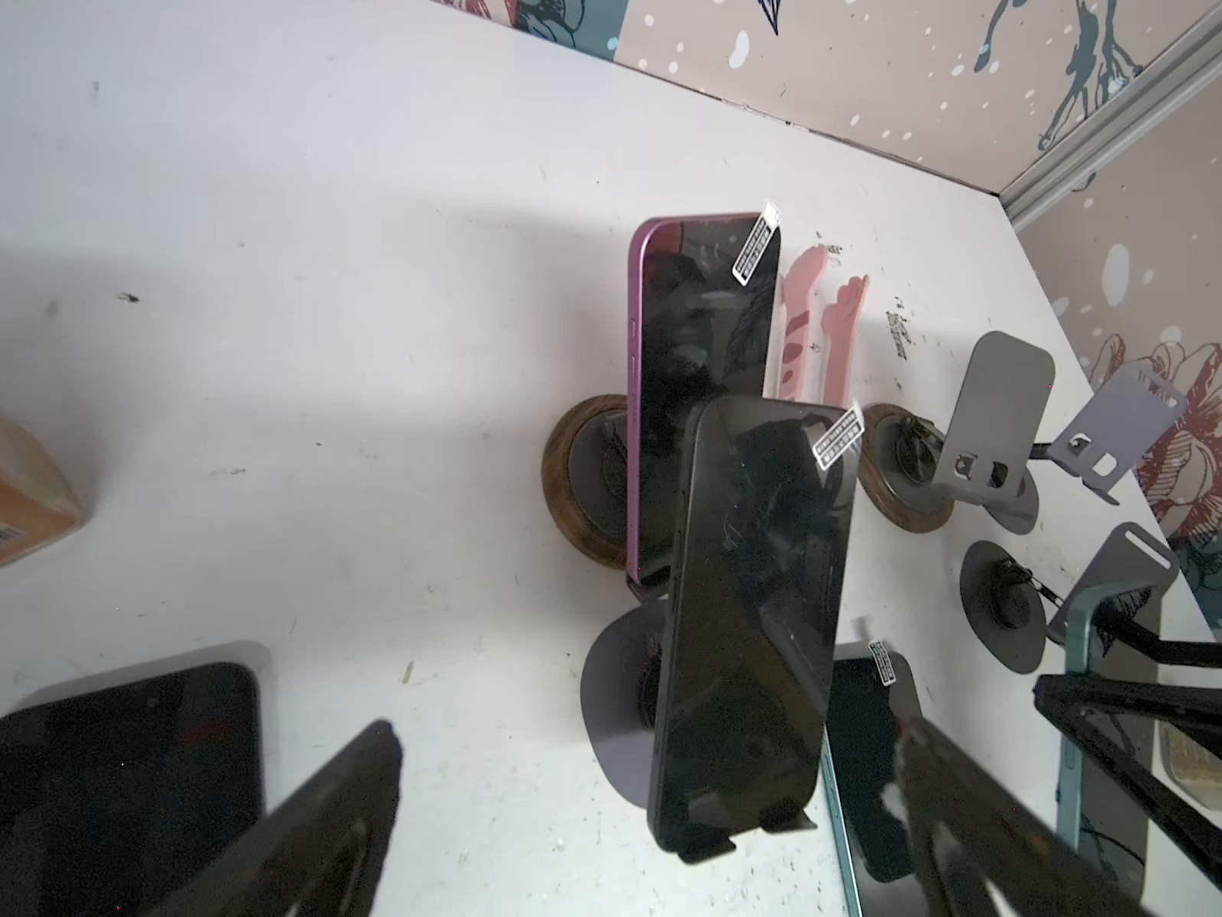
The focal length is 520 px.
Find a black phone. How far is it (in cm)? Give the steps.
Pixel: (763, 507)
Opposite edges: (726, 851), (777, 401)
Apparent size = sqrt((777 - 726)^2 + (851 - 401)^2) = 453 px
Actual size: about 14.9 cm
Depth = focal length * actual size / apparent size = 520 * 14.9 / 453 = 17.1 cm
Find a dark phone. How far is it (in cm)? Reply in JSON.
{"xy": [111, 785], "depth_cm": 16.2}
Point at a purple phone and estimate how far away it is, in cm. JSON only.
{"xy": [696, 319], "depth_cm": 19.3}
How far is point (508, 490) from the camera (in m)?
0.257
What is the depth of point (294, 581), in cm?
20.8
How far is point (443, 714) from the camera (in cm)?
21.1
